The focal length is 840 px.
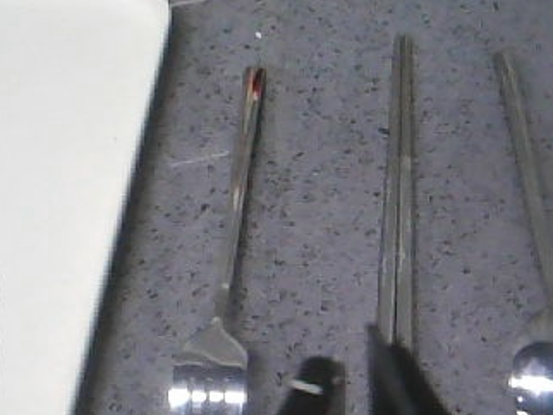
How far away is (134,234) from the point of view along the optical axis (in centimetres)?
32.6

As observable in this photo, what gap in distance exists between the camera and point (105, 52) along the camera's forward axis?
0.379m

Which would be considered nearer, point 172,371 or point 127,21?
point 172,371

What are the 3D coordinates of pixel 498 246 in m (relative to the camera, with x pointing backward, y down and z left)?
(-0.317, 0.015, -0.085)

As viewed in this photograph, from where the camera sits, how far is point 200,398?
285 millimetres

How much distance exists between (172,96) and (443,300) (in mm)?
147

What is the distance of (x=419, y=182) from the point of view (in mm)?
335

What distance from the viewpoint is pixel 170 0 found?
15.86 inches

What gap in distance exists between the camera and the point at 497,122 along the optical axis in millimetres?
353

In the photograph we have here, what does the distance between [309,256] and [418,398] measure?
220 millimetres

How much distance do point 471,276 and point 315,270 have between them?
0.058m

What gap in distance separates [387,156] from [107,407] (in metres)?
0.144

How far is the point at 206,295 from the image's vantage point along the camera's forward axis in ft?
1.013

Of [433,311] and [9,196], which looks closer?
[433,311]

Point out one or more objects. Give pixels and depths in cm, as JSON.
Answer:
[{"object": "spoon", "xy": [550, 292], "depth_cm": 30.4}, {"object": "flat silver chopsticks", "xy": [401, 187], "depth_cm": 33.4}, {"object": "silver fork", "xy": [220, 309], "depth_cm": 30.5}]

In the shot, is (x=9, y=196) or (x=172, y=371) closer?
(x=172, y=371)

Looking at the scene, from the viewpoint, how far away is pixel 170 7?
1.310ft

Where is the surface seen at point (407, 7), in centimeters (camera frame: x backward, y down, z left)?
(-39.6, -9.5, -6.2)
